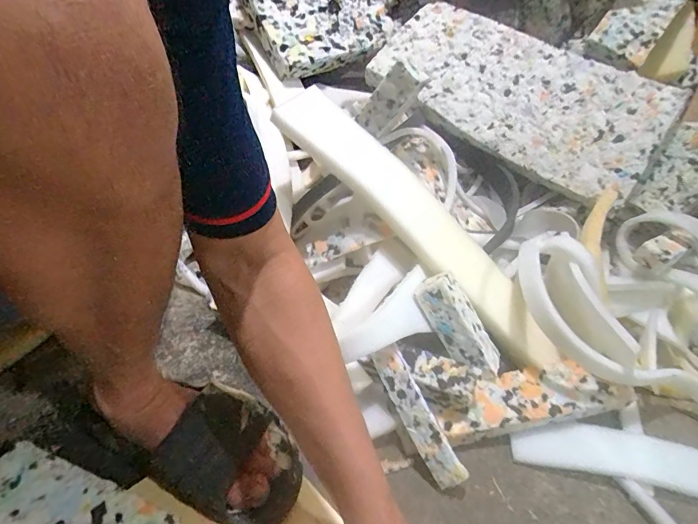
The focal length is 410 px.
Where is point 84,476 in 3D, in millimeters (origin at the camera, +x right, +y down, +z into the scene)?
(-246, 201, 394)

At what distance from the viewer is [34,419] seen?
0.51m

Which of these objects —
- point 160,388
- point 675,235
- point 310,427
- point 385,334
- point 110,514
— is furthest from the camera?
point 675,235

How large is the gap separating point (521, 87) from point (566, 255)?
360mm

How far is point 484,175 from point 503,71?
0.18 metres

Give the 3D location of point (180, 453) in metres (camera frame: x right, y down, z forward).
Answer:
(-0.164, 0.188, 0.410)

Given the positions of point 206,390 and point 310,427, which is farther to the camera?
point 206,390

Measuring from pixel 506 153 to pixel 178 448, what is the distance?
2.186 feet

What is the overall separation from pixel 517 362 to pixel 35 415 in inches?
24.15

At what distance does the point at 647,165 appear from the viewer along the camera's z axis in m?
0.68

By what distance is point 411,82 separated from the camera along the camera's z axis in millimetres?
573

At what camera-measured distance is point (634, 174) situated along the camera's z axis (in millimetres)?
664

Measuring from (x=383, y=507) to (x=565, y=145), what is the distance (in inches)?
26.03

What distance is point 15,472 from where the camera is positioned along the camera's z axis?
394 millimetres

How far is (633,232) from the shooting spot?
0.74 m

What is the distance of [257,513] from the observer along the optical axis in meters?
0.41

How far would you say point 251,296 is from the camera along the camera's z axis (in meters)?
0.31

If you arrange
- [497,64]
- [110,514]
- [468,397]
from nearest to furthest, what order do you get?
1. [110,514]
2. [468,397]
3. [497,64]

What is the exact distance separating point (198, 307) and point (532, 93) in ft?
2.23

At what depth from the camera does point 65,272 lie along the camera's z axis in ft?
0.69

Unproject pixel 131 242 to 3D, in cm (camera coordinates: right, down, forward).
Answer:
(-10.7, -0.9, 21.0)

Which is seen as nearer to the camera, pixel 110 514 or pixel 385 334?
pixel 110 514
